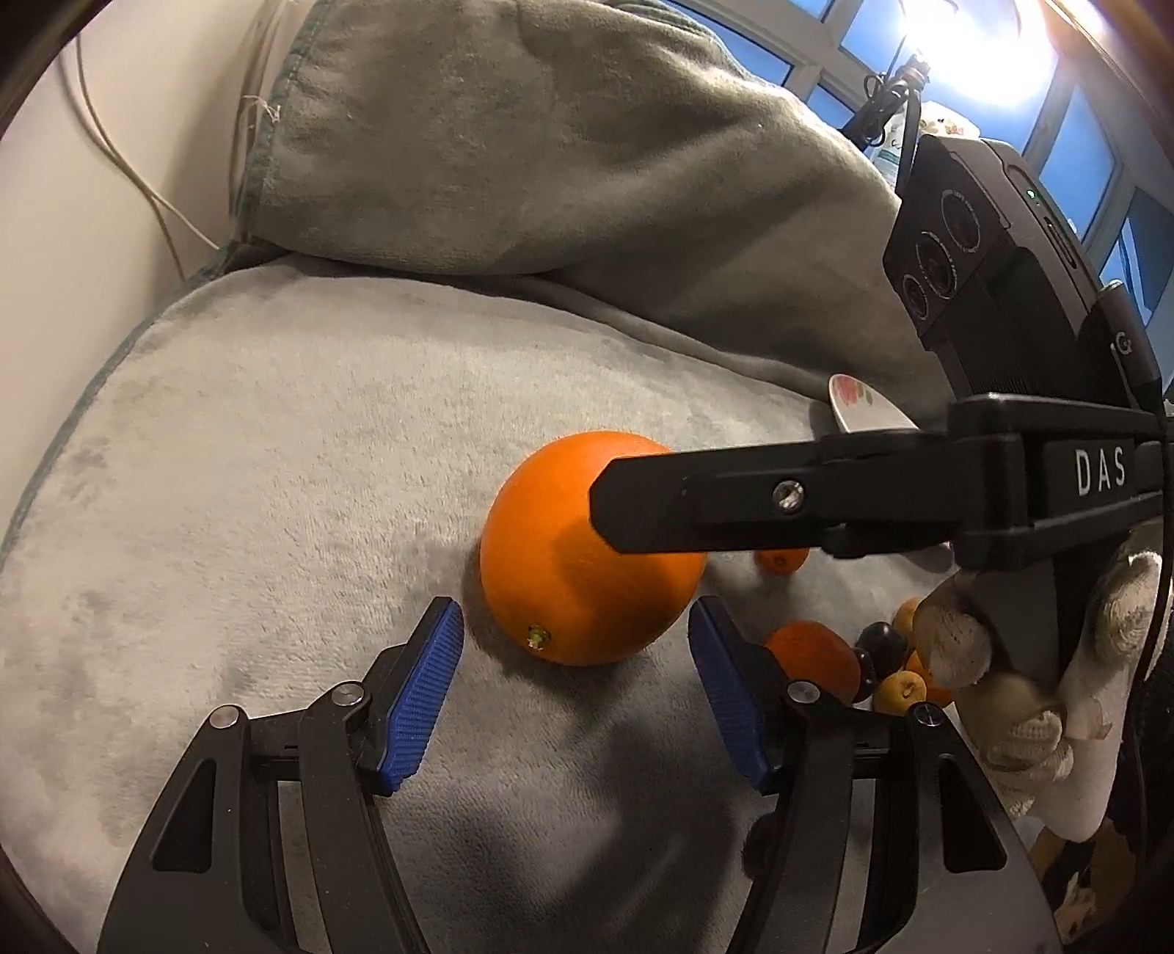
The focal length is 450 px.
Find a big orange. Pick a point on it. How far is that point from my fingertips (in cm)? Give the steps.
Where the fingertips would meet: at (577, 604), depth ≈ 13.1 cm
Big orange: at (580, 604), depth ≈ 9.9 cm
Forward = object depth - fingertip depth = 9.9 - 13.1 = -3.2 cm
Right of the fingertips ≈ 0.1 cm
Down from the fingertips ≈ -0.8 cm
Distance = √(forward² + right² + down²) = √((-3.2)² + 0.1² + (-0.8)²) = 3.3 cm
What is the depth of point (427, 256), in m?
0.229
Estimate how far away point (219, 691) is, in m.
0.081
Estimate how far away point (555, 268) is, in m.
0.259
